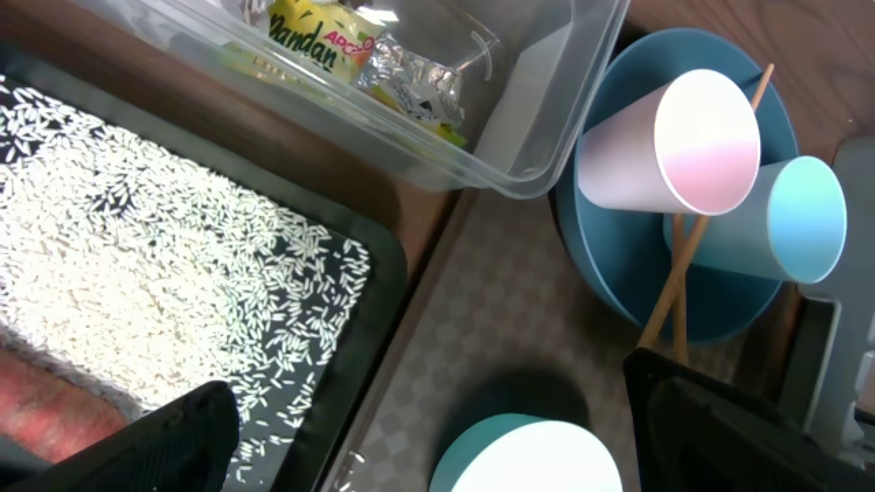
Along the tool axis, the black tray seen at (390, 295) sits beyond the tool tip by 14.8 cm.
Projected onto the approach axis, the distance from the fingertips to the carrot comes to 6.4 cm.
In this image, the black tray sits on the gripper's left.
Looking through the camera, the snack wrapper is about 23.5 cm away.
To reach the carrot, the hand has to go left.
On the wrist cam picture, the snack wrapper is away from where the fingers aim, vertically, by 6.3 cm up.
Relative to my fingers, the snack wrapper is on my left.
To point right at the carrot, the image-frame shift for the gripper is down.
